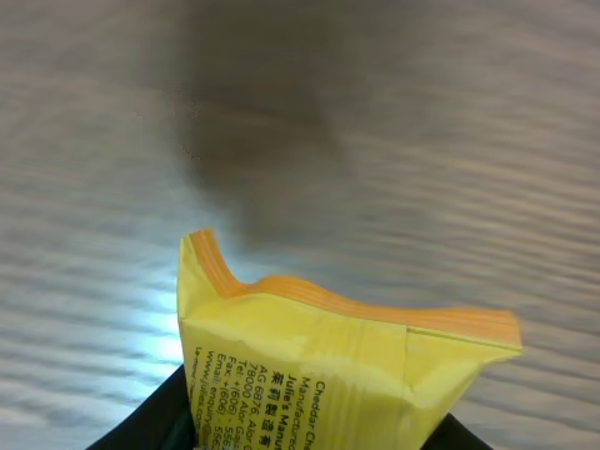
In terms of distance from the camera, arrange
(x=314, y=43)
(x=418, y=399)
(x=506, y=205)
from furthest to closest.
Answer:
(x=506, y=205) > (x=314, y=43) > (x=418, y=399)

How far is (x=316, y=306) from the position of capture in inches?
2.59

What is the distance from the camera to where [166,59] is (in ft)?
0.48

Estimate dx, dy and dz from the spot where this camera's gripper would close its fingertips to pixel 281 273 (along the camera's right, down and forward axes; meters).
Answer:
(-0.004, -0.014, 0.074)

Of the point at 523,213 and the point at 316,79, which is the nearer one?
the point at 316,79

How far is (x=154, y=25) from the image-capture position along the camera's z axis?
0.14m

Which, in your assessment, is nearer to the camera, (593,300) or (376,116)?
(376,116)

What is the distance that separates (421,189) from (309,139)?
0.05m

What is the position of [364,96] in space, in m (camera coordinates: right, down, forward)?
(0.025, -0.050, 0.159)

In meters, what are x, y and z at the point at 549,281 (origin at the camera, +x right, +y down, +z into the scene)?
(0.113, 0.026, 0.185)

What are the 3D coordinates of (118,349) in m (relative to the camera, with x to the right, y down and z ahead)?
(-0.076, 0.052, 0.167)

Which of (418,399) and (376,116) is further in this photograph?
(376,116)

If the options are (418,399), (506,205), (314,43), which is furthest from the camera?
(506,205)

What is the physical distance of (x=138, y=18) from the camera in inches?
5.66

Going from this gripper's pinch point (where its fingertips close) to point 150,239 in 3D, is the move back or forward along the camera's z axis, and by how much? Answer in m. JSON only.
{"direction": "forward", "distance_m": 0.065}

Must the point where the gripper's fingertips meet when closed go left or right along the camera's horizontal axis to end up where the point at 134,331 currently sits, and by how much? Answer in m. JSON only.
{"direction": "left", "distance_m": 0.066}

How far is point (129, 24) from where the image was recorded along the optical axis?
0.472 ft

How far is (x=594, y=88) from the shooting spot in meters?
0.17

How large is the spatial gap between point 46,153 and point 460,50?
164 mm

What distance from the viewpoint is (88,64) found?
145mm

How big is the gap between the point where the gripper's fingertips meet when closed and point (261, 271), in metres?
0.07

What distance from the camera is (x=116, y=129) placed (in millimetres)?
150

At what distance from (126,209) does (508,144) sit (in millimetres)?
157

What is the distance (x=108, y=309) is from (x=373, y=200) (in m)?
0.12

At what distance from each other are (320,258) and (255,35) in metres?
0.09

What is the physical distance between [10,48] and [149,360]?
13.0cm

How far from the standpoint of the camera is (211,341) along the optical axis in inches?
2.55
